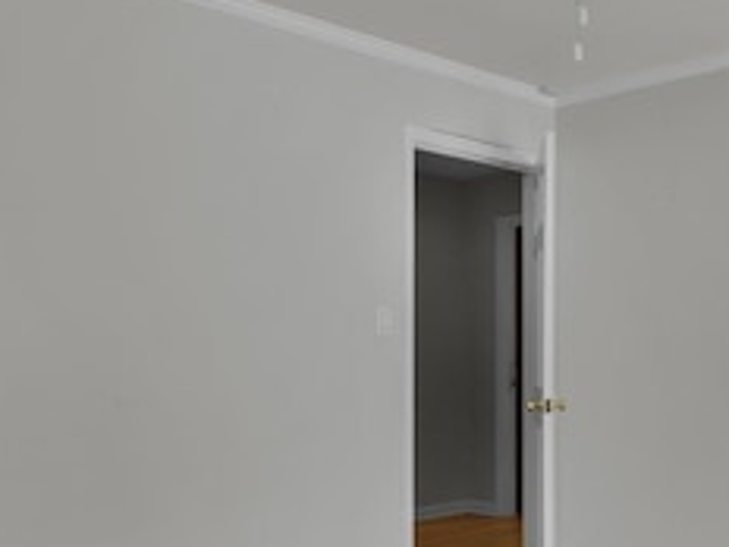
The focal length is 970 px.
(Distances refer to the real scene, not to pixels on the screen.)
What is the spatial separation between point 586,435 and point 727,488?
823mm

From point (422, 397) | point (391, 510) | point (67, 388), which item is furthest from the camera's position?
point (422, 397)

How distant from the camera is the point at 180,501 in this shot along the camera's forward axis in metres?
3.58

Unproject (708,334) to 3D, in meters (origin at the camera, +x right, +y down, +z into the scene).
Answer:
(1.48, 0.26, 3.97)

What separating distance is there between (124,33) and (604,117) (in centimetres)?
212

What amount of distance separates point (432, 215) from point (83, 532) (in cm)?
415

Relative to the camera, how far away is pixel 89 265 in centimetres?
347

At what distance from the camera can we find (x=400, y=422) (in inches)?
163

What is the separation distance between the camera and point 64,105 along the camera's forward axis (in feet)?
11.4

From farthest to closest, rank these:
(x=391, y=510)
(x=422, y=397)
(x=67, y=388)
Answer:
1. (x=422, y=397)
2. (x=391, y=510)
3. (x=67, y=388)

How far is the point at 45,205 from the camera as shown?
134 inches

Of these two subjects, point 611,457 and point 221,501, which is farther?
point 611,457

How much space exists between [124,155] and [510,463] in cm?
416

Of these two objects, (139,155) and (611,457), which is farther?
(611,457)

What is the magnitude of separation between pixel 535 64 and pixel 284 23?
44.1 inches

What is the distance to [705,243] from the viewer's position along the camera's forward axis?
4.02 metres

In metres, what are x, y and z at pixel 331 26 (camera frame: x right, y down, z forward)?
(-0.09, -0.96, 4.05)

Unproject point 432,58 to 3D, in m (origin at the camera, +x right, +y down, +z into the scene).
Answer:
(0.32, -0.93, 4.35)

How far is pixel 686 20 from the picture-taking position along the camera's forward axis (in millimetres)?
3632

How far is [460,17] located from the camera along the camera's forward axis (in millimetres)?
3809

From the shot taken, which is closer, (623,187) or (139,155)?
(139,155)

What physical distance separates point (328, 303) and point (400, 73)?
105 centimetres

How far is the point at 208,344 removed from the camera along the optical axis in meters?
3.69
